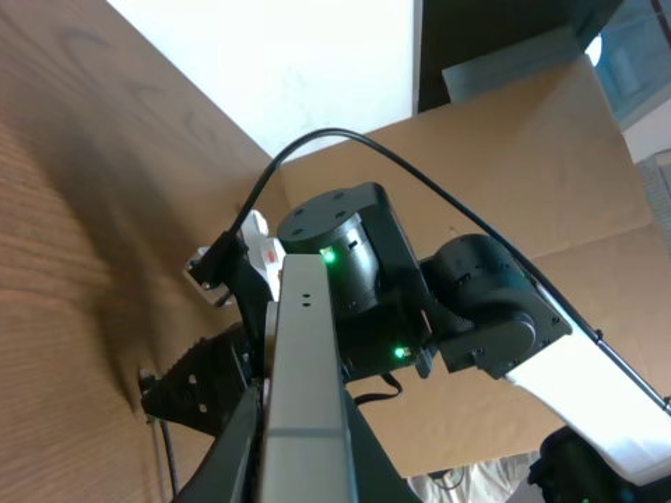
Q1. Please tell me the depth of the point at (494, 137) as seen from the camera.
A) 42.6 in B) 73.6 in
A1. A

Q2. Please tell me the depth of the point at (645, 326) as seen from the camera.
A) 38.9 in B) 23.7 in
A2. A

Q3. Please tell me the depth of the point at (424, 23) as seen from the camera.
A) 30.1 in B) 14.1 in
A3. A

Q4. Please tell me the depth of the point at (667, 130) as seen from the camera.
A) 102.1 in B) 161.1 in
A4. A

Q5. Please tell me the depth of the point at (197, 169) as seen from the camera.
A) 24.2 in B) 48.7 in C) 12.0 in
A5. A

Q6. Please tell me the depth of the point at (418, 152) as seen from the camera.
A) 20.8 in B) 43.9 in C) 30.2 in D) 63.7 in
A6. B

